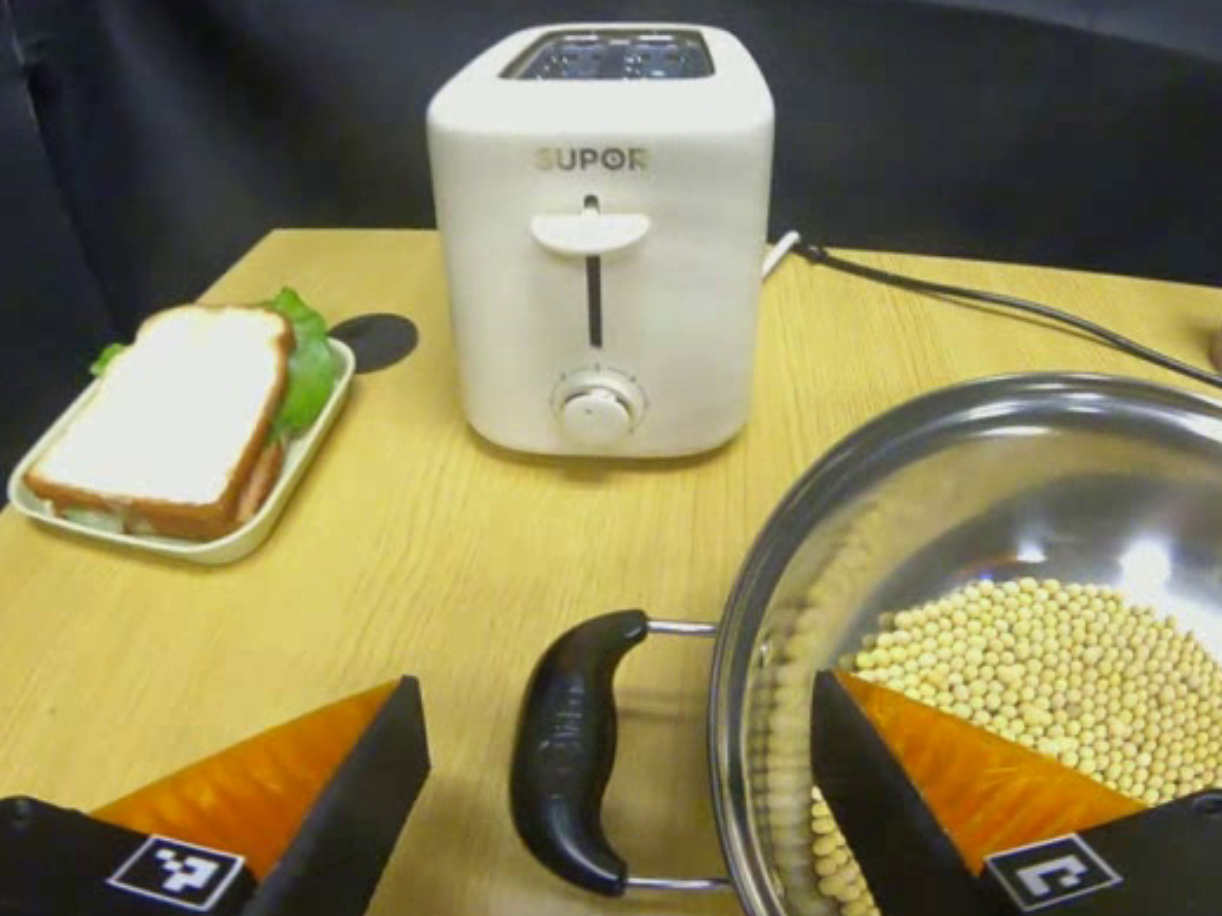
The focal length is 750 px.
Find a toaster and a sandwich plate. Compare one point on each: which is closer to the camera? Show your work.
Toaster: pixel (599, 227), depth ≈ 23.0 cm
Sandwich plate: pixel (182, 429), depth ≈ 25.9 cm
Compare the depths: 23.0 < 25.9
Answer: toaster
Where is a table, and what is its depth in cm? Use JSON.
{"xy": [359, 606], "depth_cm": 23.9}
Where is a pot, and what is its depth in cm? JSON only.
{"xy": [1100, 672], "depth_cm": 20.1}
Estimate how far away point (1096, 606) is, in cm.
22.5
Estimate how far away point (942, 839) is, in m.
0.082
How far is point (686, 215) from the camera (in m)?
0.233
